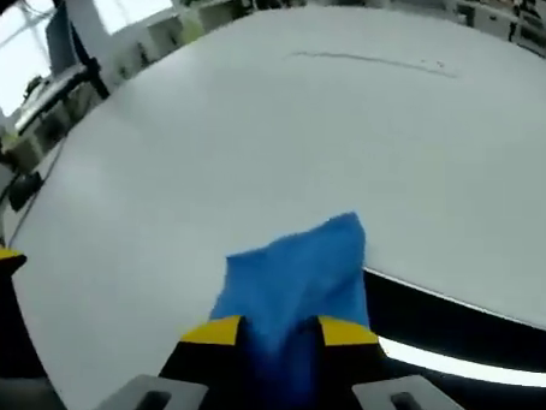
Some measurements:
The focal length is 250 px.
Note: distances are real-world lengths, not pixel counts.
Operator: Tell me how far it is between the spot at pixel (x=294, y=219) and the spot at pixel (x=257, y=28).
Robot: 70.1 centimeters.
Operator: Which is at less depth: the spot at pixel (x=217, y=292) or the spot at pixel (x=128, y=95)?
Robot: The spot at pixel (x=217, y=292).
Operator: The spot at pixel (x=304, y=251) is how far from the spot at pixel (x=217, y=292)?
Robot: 7.3 centimeters.
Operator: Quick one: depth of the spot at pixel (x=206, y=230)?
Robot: 19.2 centimeters.
